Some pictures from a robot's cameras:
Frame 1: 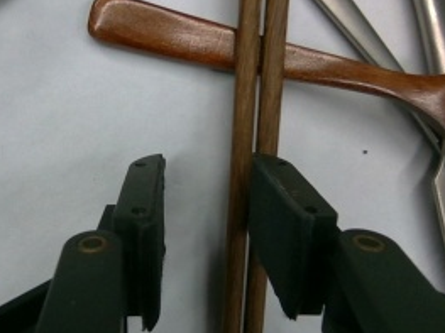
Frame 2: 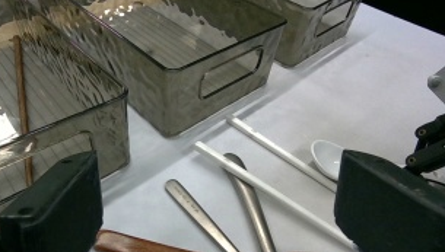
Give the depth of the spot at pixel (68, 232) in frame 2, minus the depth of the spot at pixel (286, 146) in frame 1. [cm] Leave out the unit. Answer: -6.1
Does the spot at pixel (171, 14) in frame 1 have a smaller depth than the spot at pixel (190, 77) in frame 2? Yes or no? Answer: Yes
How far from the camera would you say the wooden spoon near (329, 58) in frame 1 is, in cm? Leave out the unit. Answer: 12.1
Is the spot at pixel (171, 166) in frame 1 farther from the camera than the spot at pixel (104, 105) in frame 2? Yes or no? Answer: No
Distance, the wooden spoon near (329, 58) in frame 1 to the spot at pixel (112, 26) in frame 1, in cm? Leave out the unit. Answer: 6.9
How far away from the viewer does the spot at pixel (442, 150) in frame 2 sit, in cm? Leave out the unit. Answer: 22.8
